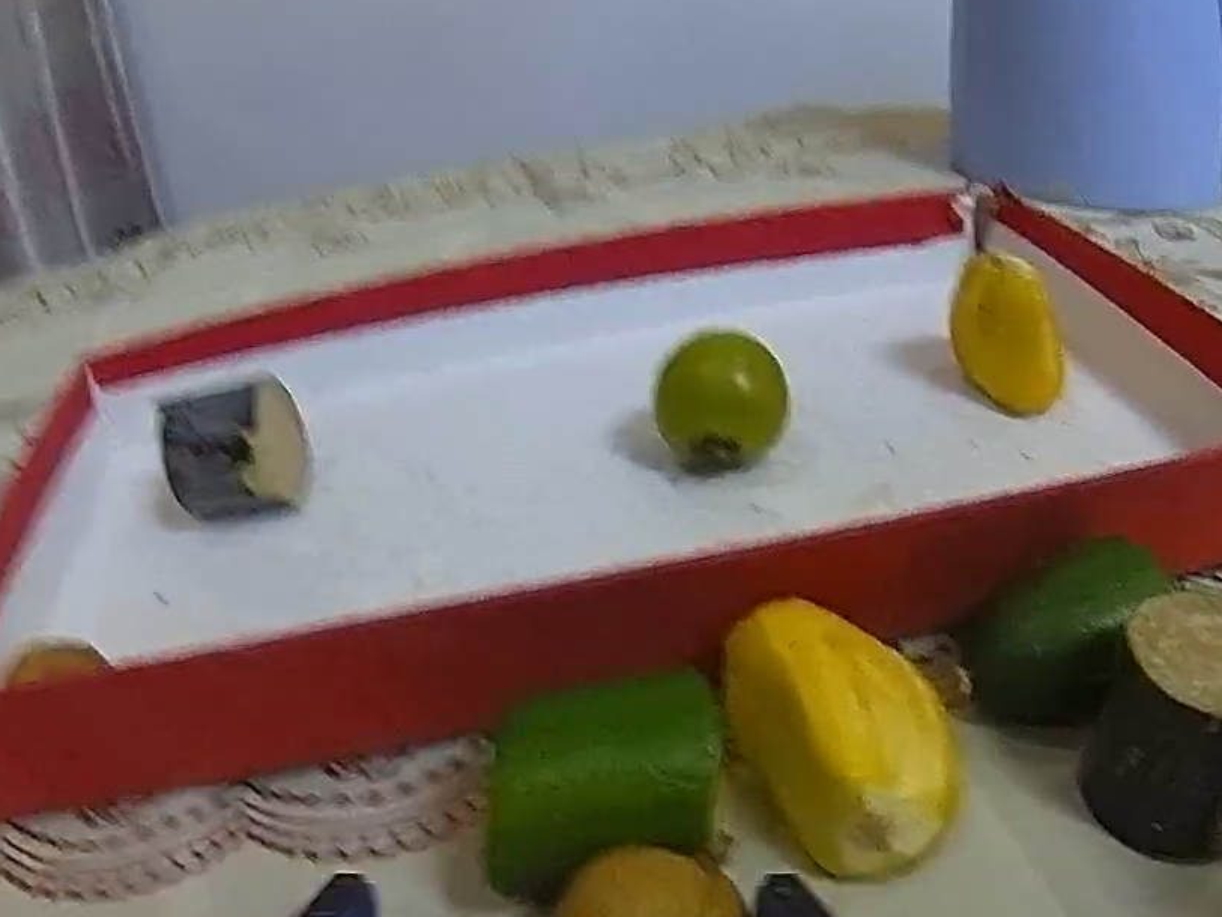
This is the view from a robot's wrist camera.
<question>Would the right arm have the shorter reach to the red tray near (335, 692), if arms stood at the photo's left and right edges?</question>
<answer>no</answer>
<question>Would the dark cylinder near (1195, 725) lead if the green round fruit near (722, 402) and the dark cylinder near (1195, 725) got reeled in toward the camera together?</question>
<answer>yes</answer>
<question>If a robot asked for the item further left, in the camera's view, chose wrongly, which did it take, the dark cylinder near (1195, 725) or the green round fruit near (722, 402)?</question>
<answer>the dark cylinder</answer>
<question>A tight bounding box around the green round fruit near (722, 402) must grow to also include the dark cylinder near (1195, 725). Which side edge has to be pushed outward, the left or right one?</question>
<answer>right</answer>
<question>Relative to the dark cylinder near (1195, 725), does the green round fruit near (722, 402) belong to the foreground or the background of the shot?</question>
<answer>the background</answer>
